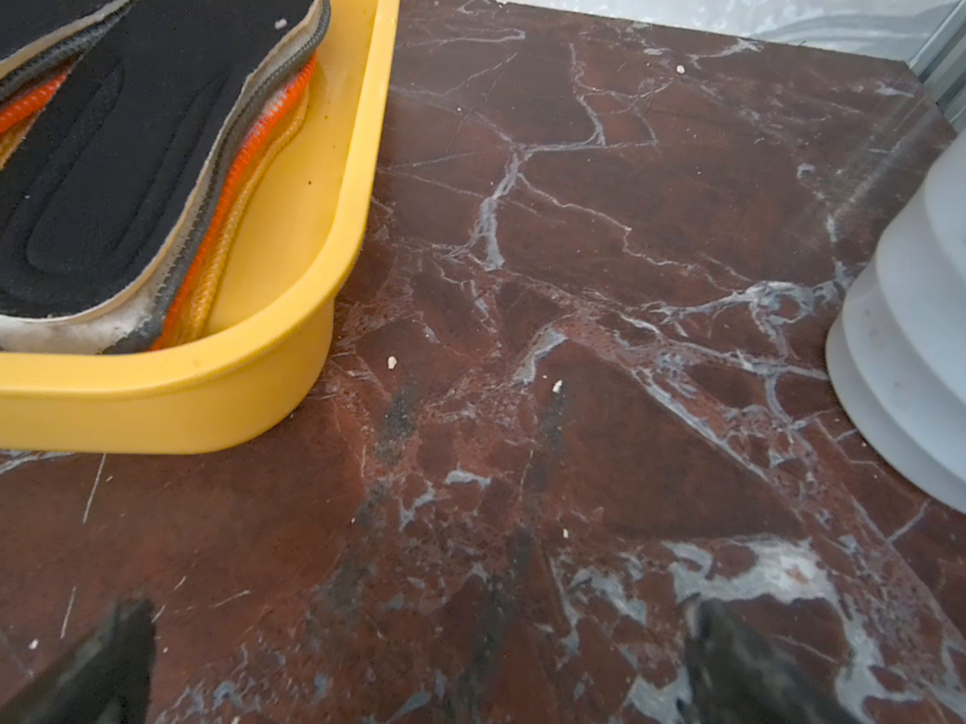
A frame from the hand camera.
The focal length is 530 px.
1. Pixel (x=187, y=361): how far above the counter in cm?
Its height is 7.1 cm.
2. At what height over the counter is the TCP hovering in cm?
The drop is 5.9 cm.
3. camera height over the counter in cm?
It's 16.6 cm up.
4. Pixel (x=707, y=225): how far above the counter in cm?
It's 0.0 cm up.
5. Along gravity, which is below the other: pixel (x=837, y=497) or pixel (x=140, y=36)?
Pixel (x=837, y=497) is lower.
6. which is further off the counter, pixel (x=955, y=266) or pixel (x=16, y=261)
Pixel (x=955, y=266) is higher.
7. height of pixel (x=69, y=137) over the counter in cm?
Its height is 3.4 cm.
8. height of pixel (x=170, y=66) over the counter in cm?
It's 3.8 cm up.
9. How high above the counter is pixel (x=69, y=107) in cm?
Its height is 3.5 cm.
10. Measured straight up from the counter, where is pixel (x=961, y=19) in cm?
It's 2.2 cm up.
